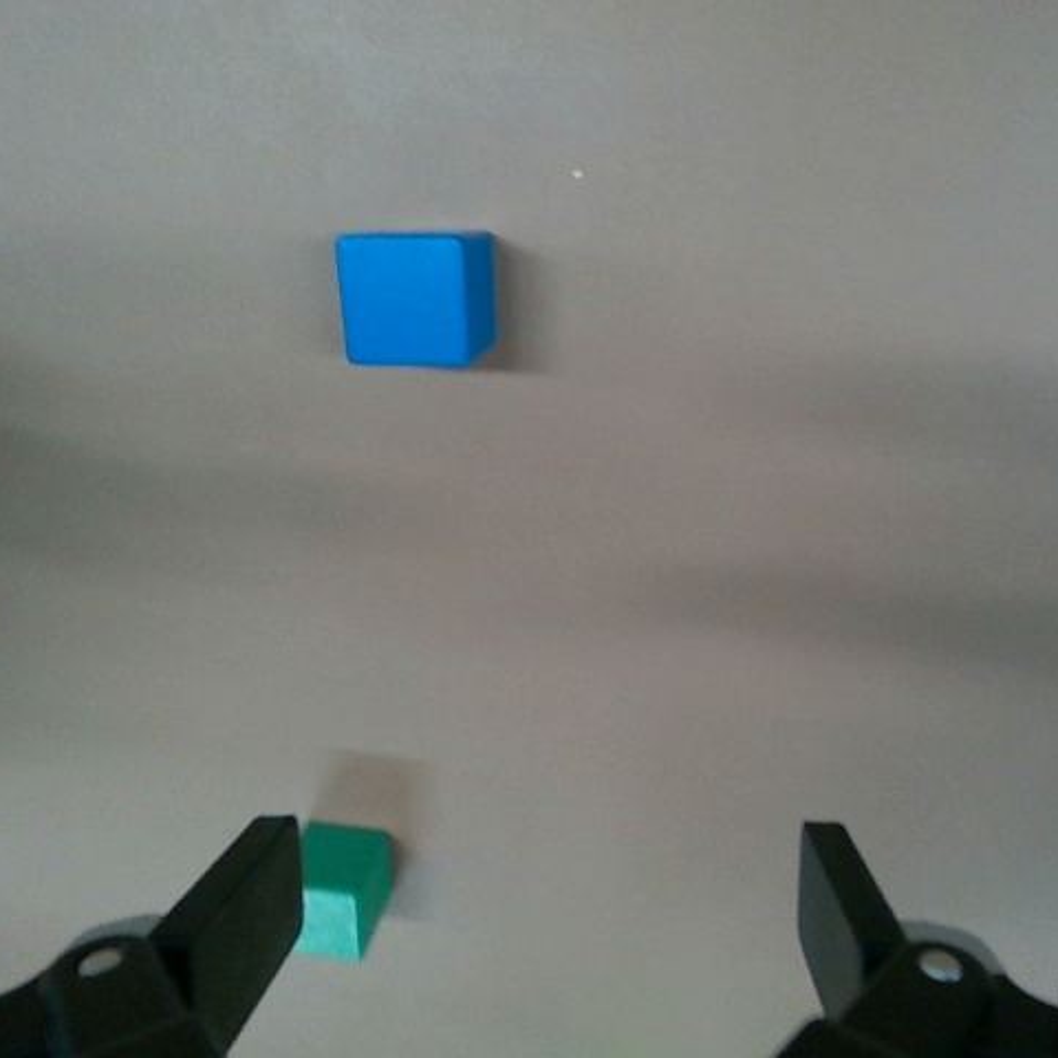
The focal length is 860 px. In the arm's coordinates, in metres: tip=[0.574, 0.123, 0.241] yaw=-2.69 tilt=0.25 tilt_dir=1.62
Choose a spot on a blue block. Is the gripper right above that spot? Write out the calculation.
Blue block: pixel (417, 287)
Going straight down, the gripper lands at: (638, 483)
Gap right in the image ≈ -0.078 m
Gap up in the image ≈ 0.090 m
Image right, in the arm's axes = (cos(yaw), sin(yaw)) = (cos(-2.69), sin(-2.69)) = (-0.900, -0.436)
Image up, in the arm's axes = (-sin(yaw), cos(yaw)) = (0.436, -0.900)
Move = gap right * image right + gap up * image up = -0.078 * (-0.900, -0.436) + 0.090 * (0.436, -0.900) = (0.109, -0.047) m
New position = tip + move = (0.574, 0.123) + (0.109, -0.047) = (0.683, 0.076) m
Distance to move = sqrt(0.109^2 + (-0.047)^2) = 0.119 m
Lined up (within 0.02 m)? 0.119 >= 0.02, so no
